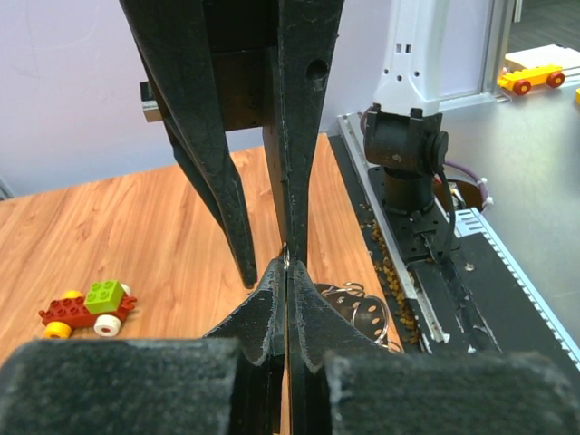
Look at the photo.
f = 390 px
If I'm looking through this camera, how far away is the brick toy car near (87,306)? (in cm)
44.5 cm.

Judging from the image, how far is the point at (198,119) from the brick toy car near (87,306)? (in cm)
Straight line: 39.8 cm.

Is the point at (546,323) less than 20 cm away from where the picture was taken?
No

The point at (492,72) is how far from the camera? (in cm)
I'd estimate 72.6 cm.

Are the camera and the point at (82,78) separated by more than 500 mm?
Yes

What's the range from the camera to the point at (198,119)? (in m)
It's roughly 0.129 m from the lens.

